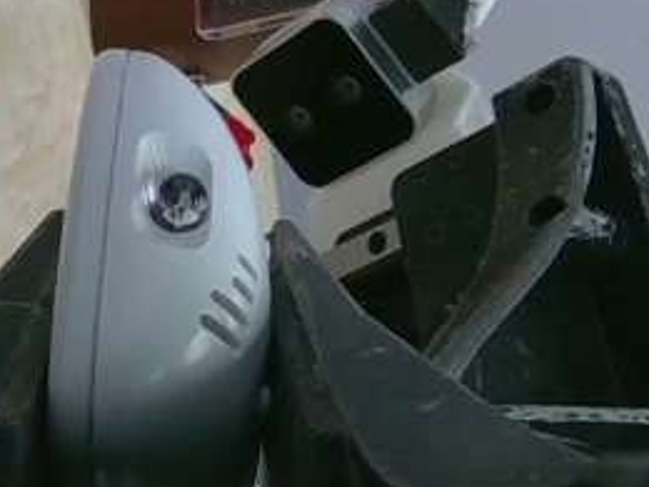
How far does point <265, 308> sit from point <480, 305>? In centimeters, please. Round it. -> Best guess: 9 cm.
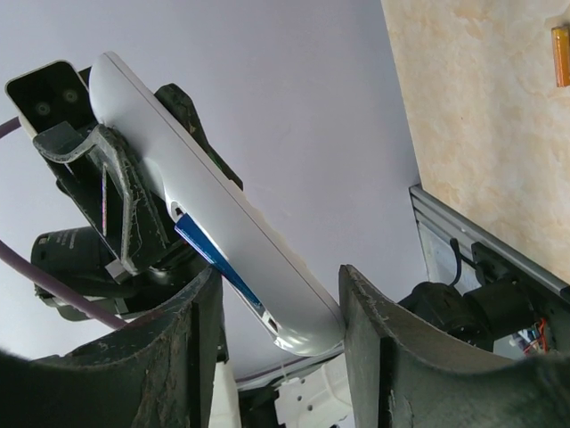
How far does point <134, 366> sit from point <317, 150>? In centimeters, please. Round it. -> Best guess: 63 cm.
